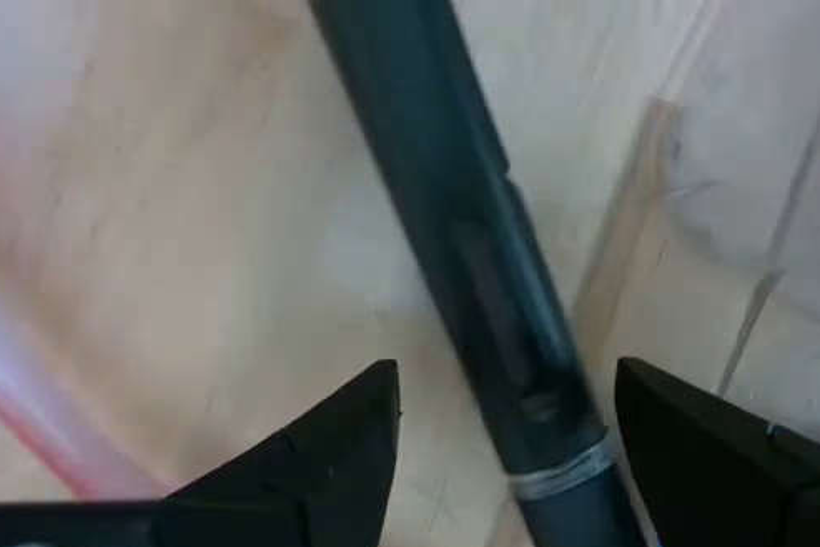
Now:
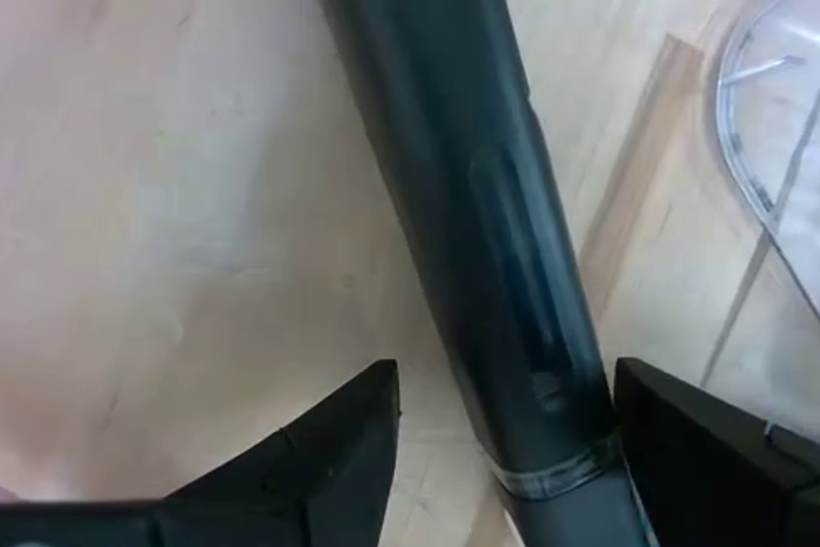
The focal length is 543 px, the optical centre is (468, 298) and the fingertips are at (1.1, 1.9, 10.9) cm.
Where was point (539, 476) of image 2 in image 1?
[535, 479]
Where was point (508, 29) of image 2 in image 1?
[482, 110]
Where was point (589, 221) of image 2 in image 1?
[588, 256]
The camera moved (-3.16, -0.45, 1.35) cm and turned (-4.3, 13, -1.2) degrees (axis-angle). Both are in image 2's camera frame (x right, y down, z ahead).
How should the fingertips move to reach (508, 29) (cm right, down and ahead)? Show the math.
Same point in image 1: (482, 110)
Lens distortion: small
Corrected for the turn = (482, 110) rotated by (4.3, -13, 1.2) degrees = (360, 58)
Disparity in x = 360 - 508 = -148 px
Pixels from centre = 360 - 468 = -108 px
Depth = (focal length * move right - pixels from centre * move ahead) / disparity = (543 * (-3.16) - (-108) * 1.35) / (-148) = (-1715.88 - (-145.8)) / (-148) = -1570.08 / (-148) = 10.6 cm
Right of the camera = (x - centre x) * depth / focal length = (508 - 468) * 10.6 / 543 = 0.8 cm
Down from the camera = (y - centre y) * depth / focal length = (29 - 298) * 10.6 / 543 = -5.3 cm
Offset = (right, down, depth) - fingertips = (0.8, -5.3, 10.6) - (1.1, 1.9, 10.9) = (-0.3, -7.2, -0.3) cm
Would closing now pinch that exact spot? no
